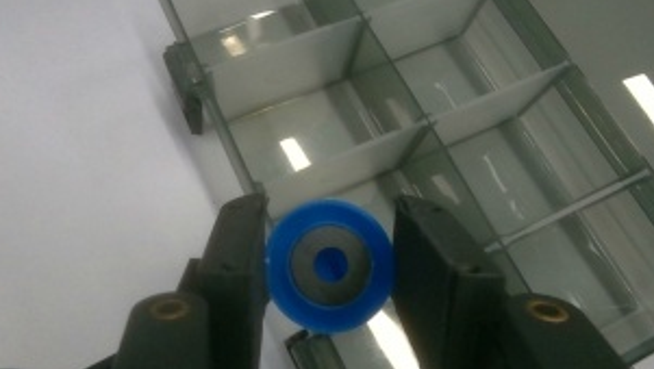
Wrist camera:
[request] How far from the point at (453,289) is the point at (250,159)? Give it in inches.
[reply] Approx. 5.6 inches
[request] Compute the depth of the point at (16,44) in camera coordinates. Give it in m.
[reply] Approx. 0.203 meters
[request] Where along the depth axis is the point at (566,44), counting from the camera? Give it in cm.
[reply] Approx. 24.3 centimeters
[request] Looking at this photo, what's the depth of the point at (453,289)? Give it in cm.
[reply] Approx. 7.0 centimeters
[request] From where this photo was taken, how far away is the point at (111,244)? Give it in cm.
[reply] Approx. 17.8 centimeters
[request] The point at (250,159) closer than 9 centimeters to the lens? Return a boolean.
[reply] False
